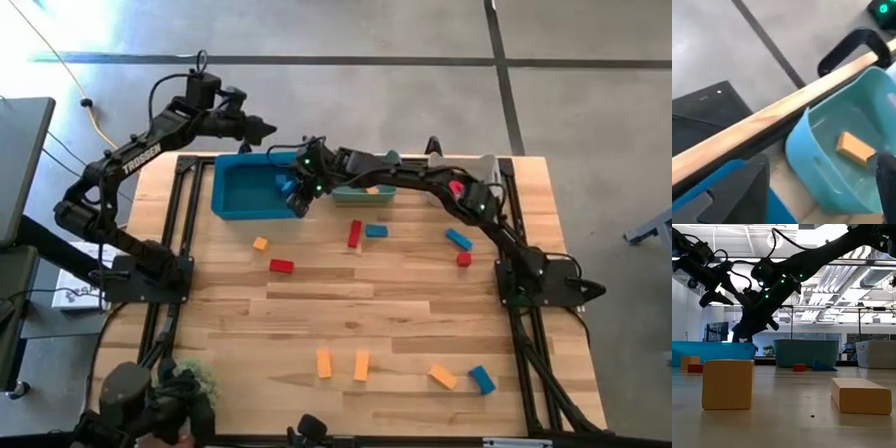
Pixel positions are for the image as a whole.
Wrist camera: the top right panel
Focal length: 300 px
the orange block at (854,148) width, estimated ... 33mm
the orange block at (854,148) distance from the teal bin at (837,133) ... 34mm
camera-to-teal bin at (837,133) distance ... 434mm
